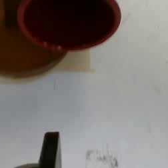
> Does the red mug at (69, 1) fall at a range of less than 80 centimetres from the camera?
Yes.
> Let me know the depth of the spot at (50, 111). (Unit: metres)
Looks like 0.432 metres.
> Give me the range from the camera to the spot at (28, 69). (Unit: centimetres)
The depth is 43.9 centimetres.
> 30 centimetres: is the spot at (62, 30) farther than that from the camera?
Yes.
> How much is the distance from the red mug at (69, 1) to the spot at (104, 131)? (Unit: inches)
Around 5.8 inches.
